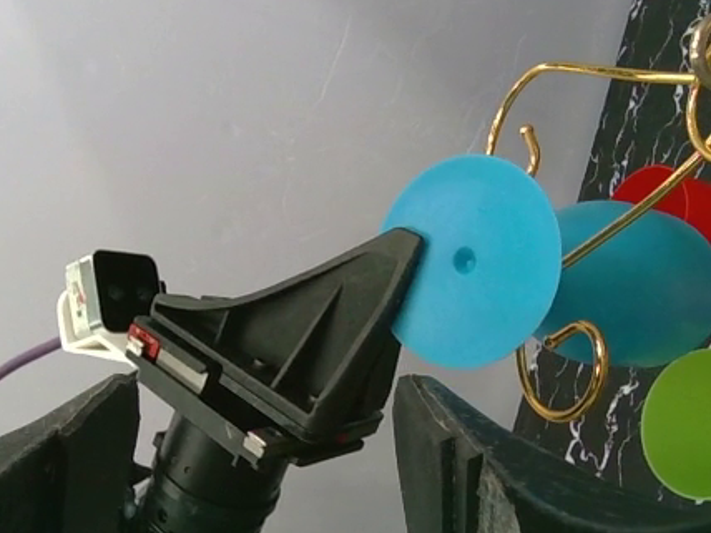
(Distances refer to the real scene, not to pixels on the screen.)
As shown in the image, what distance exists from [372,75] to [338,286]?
55.2cm

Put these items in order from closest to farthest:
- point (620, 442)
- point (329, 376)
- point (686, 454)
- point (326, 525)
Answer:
point (329, 376) → point (686, 454) → point (620, 442) → point (326, 525)

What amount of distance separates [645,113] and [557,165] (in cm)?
12.1

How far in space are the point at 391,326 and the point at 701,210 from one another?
0.909 feet

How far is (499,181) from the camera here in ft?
0.735

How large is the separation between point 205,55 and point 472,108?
0.314 m

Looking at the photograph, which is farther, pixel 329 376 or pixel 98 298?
pixel 98 298

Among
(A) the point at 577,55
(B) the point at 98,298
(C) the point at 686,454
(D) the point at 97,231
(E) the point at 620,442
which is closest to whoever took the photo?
(B) the point at 98,298

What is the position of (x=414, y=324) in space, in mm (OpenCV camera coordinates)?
(21, 21, 241)

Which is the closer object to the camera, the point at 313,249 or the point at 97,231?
the point at 97,231

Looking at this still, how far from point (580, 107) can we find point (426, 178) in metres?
0.662

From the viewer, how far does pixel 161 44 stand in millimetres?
689

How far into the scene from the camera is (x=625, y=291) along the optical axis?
276 millimetres

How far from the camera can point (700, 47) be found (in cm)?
19.3

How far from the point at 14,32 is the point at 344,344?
0.588m

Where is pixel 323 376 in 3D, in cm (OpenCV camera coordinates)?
(-1.3, 4.2, 24.9)

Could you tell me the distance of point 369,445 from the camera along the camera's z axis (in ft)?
2.585

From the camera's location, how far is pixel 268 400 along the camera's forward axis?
24.5cm

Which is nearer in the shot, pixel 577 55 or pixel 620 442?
pixel 620 442

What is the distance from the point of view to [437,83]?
782 millimetres

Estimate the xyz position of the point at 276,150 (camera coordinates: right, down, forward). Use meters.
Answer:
(-0.088, -0.128, 0.731)

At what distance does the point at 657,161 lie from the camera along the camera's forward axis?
701mm

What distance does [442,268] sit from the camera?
0.237 meters
